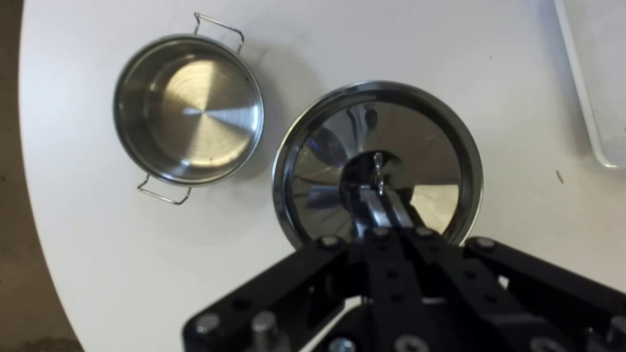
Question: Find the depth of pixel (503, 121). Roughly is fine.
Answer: About 28 cm.

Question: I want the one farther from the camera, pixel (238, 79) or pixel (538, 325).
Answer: Pixel (238, 79).

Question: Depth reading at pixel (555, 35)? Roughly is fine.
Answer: About 27 cm.

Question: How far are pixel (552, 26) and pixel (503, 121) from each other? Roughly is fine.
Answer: About 8 cm.

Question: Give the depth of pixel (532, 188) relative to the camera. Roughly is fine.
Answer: About 29 cm.

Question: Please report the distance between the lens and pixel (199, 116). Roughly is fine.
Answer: About 27 cm.

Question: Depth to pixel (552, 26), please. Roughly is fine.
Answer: About 27 cm.

